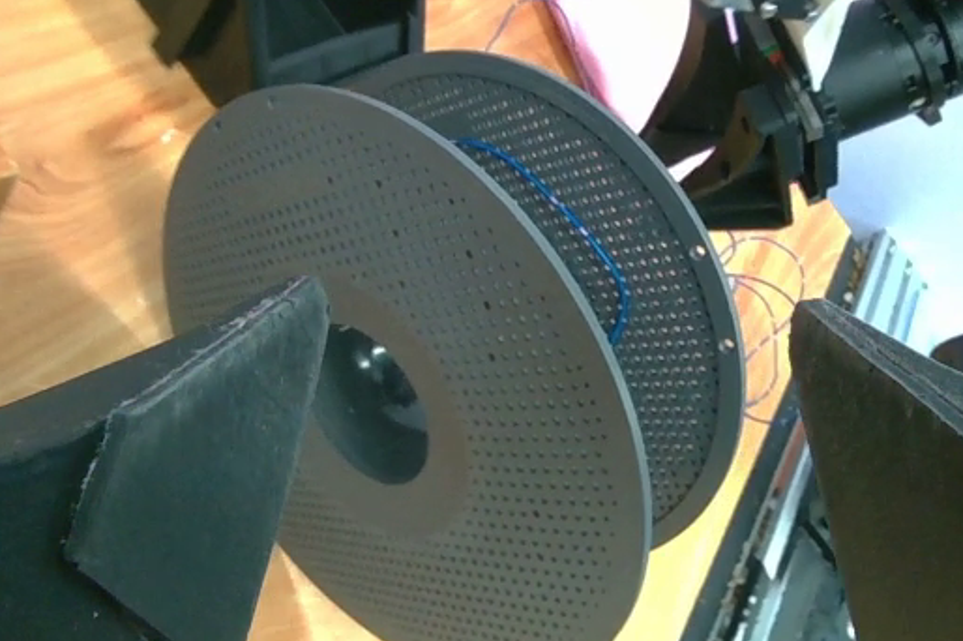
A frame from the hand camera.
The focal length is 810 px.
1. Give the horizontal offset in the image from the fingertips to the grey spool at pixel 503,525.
left 1.4 cm
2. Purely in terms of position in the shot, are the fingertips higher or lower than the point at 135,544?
higher
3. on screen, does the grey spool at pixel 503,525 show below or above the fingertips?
below
